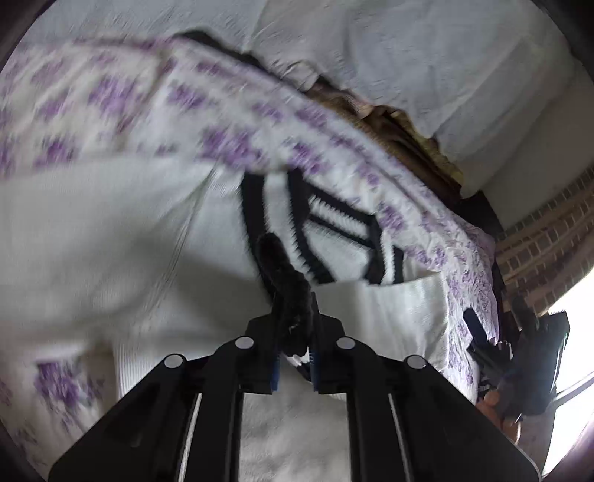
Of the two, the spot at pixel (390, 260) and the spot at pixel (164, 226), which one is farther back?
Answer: The spot at pixel (390, 260)
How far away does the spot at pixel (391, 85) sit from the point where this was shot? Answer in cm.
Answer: ~35.9 cm
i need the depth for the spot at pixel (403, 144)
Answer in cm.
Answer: ~50.4 cm
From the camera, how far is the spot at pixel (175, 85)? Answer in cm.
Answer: ~19.1 cm
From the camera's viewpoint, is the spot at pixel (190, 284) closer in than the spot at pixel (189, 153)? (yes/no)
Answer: Yes
